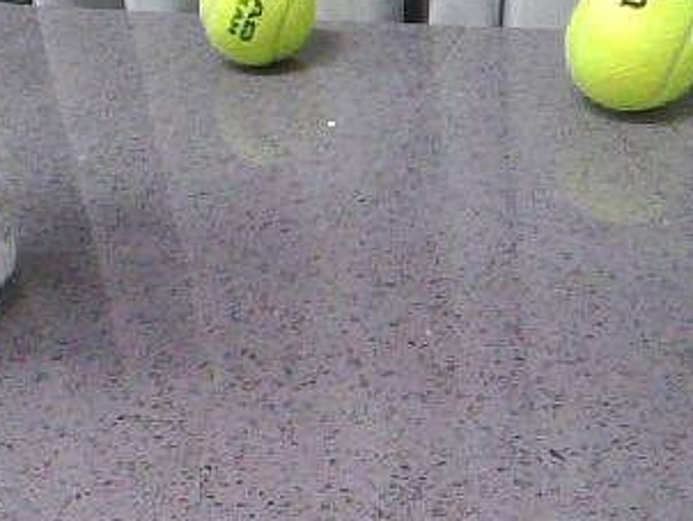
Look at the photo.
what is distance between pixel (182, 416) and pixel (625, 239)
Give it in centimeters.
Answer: 20.7 centimeters
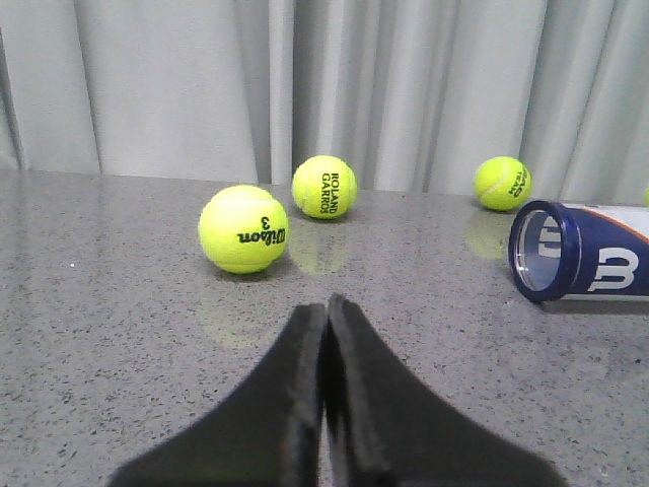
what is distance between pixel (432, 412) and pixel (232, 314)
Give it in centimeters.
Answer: 27.3 centimeters
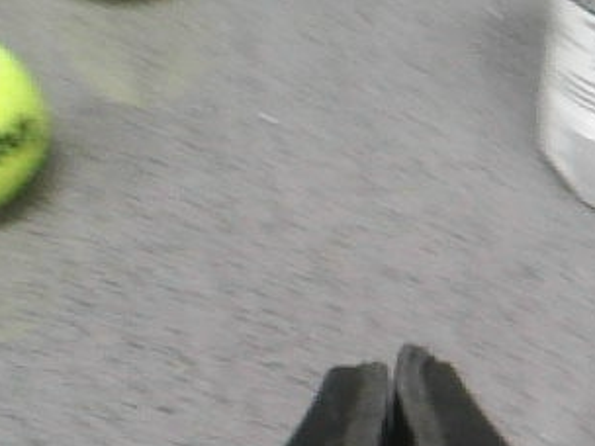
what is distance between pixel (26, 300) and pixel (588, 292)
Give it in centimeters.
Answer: 19.3 centimeters
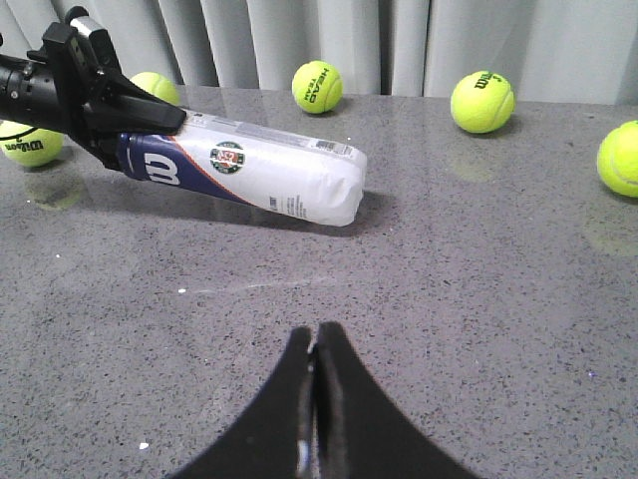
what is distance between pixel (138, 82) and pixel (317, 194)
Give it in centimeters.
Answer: 38.3 centimeters
